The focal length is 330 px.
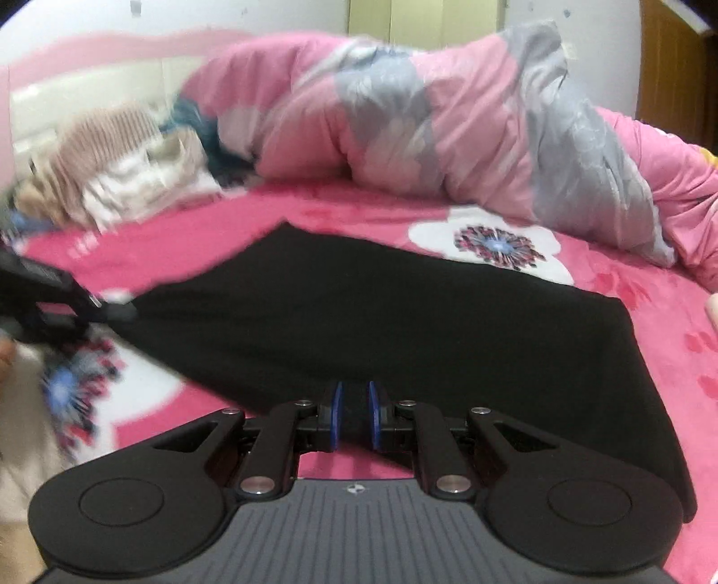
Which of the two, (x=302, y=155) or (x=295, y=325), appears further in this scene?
(x=302, y=155)

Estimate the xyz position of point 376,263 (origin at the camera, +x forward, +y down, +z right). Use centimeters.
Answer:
(36.1, -4.9, 2.1)

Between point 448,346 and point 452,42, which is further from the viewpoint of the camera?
point 452,42

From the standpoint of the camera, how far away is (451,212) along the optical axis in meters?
0.520

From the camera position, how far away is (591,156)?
408 mm

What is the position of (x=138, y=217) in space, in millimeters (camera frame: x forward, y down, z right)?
(457, -151, -360)

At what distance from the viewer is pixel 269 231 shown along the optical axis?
1.430ft

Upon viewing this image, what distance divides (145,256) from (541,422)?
44.9cm

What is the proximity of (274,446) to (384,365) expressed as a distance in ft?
0.548

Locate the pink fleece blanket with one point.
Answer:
(651, 324)

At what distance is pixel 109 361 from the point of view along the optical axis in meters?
0.220

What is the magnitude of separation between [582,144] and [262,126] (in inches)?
22.05

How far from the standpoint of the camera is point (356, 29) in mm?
1713

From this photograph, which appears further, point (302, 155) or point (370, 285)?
point (302, 155)

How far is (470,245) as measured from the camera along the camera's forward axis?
0.446 metres

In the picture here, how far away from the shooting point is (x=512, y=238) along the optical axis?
0.474 metres

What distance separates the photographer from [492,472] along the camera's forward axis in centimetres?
6.8

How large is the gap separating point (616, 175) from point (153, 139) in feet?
2.799

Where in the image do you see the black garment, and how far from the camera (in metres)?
(404, 324), 0.275 metres
